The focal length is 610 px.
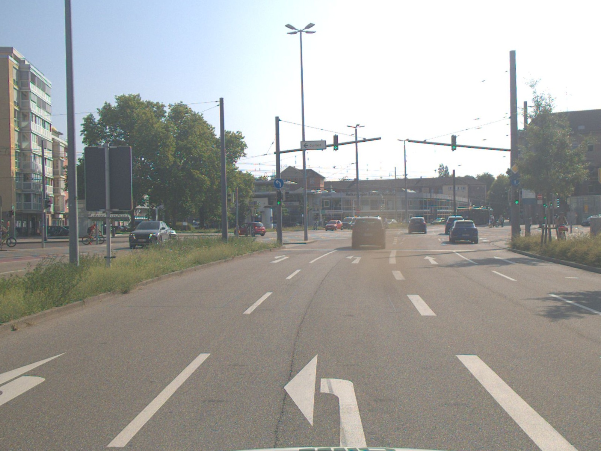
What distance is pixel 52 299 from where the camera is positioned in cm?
1006

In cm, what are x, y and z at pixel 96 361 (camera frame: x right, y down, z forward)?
(-225, 143, 675)

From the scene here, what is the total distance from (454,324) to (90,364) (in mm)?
5265

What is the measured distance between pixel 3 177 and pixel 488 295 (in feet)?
266

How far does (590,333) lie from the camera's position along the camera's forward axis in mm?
8414

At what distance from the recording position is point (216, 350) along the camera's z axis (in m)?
7.33

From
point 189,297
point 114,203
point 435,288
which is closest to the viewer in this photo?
point 189,297

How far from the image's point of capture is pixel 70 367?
21.3 ft

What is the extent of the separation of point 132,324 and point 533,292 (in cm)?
856

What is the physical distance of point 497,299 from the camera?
39.4 ft

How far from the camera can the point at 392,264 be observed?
2143 cm

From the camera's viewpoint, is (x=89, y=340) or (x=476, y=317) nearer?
(x=89, y=340)

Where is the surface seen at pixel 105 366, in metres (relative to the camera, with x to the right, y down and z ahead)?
(-2.10, 1.44, 6.59)

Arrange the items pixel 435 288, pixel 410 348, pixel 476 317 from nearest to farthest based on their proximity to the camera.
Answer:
pixel 410 348 < pixel 476 317 < pixel 435 288

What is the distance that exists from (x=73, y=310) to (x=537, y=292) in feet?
30.8

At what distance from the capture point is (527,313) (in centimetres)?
1026

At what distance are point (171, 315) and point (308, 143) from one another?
26.3 metres

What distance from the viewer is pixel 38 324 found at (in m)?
9.25

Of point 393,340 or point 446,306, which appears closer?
point 393,340

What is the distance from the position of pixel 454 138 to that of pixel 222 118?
1377 cm

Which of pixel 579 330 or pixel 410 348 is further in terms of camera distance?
pixel 579 330

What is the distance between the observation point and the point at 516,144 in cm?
2826

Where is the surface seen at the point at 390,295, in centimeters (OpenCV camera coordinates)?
(188, 139, 1256)
